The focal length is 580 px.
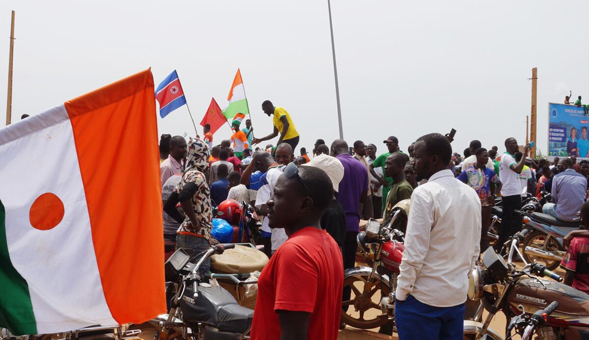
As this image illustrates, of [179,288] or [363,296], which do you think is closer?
[179,288]

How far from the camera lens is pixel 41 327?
301 cm

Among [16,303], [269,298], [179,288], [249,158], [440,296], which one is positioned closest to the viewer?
[269,298]

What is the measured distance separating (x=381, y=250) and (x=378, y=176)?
18.5ft

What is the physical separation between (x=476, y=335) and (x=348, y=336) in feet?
6.91

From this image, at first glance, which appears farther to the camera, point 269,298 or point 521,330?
point 521,330

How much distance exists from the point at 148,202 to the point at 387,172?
4.48 metres

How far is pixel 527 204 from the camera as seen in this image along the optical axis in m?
10.3

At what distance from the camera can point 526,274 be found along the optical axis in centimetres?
478

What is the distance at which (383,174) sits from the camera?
37.5 feet

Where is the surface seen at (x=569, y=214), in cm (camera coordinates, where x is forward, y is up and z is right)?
(1051, -81, 501)

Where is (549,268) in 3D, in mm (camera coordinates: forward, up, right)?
(10312, -1761, 4572)

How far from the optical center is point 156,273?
3254mm

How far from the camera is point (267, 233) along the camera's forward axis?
23.9 feet

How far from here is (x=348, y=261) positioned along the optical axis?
23.5 ft

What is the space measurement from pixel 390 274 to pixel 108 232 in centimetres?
377

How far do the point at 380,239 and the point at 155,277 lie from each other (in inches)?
127

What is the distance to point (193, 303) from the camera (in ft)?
14.4

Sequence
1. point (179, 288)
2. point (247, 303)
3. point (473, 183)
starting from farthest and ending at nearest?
point (473, 183) → point (247, 303) → point (179, 288)

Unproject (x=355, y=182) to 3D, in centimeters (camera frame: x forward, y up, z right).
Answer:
(695, -14, 73)

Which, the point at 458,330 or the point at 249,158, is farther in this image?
the point at 249,158

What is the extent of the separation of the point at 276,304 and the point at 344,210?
464 cm

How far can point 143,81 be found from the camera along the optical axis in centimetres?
325
